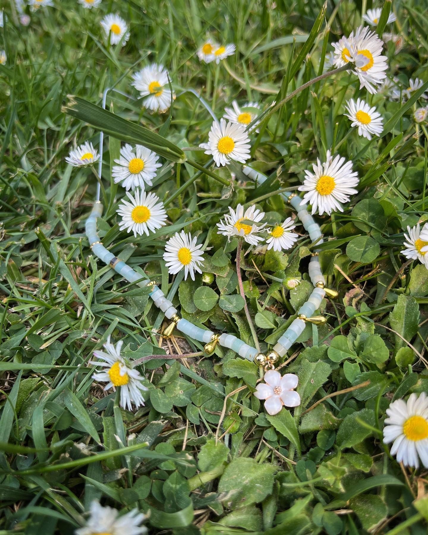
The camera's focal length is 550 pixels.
- What's the camera's distance to the white daisy flower at (119,375)?
A) 10.5 inches
B) 3.7 inches
C) 2.2 inches
D) 6.2 inches
- D
- The beaded necklace — how wide is it in reality?
A) 3.2 inches
B) 2.0 inches
- A
- What's the physical length of the white daisy flower at (119,375)?
A) 0.8 inches
B) 2.0 inches
C) 1.2 inches
- A
- What is the true 3D distance from the broad green leaf at (286,427) to the beaded necklace at (209,334)?
A) 1.5 inches
B) 2.5 inches
- A
- How far into the scene is the broad green leaf at (286,427), counting from the camera?
A) 10.3 inches
B) 6.4 inches
C) 4.0 inches
D) 16.6 inches
- B
